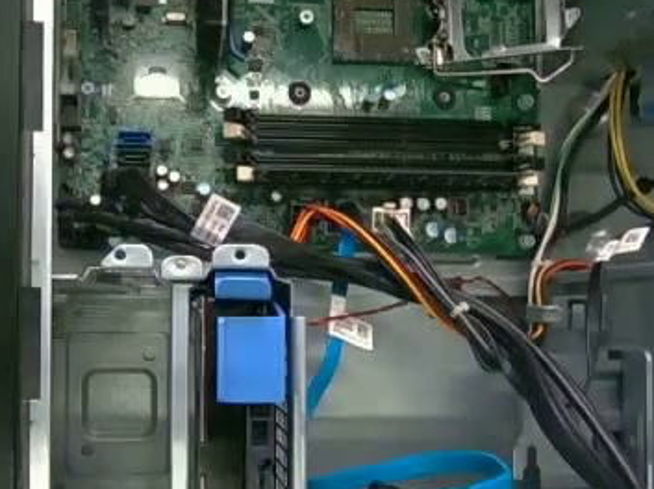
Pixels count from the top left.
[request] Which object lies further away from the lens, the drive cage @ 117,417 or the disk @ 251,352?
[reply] Farther: the drive cage
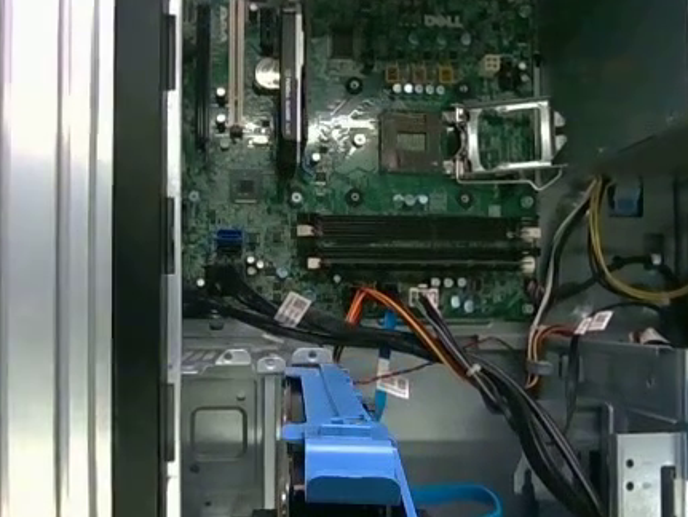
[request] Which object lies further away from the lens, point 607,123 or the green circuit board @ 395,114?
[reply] Farther: the green circuit board @ 395,114
